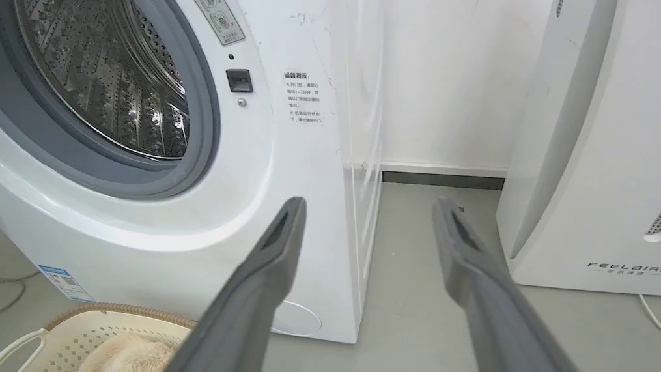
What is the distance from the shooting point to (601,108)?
0.369 meters

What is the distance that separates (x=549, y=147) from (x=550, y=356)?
0.514 m

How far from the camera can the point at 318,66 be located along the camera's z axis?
0.275 m

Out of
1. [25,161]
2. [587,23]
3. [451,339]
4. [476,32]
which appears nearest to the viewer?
[587,23]

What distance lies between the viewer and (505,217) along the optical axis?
2.206 feet

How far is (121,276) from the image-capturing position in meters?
0.577

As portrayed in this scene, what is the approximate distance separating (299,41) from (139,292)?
552mm

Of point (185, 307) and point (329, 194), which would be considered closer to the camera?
point (329, 194)

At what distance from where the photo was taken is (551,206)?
1.590 feet

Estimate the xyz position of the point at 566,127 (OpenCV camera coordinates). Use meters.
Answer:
(0.347, -0.087, 0.437)

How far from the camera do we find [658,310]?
536 mm

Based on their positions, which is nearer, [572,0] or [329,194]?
[329,194]

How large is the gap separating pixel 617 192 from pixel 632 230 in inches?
3.70

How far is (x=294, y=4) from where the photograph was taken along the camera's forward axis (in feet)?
0.822

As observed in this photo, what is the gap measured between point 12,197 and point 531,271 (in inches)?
34.64

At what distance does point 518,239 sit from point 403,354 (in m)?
0.310

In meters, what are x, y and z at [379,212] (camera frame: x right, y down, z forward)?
(0.136, 0.073, 0.874)

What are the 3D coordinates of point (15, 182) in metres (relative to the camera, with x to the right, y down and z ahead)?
(-0.464, -0.005, 0.501)

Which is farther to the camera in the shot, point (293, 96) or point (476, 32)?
point (476, 32)

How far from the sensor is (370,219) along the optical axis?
0.661m

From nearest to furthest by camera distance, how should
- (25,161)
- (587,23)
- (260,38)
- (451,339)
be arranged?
1. (260,38)
2. (587,23)
3. (25,161)
4. (451,339)

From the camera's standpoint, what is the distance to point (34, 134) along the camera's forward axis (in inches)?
18.03

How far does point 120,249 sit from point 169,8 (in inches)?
15.16
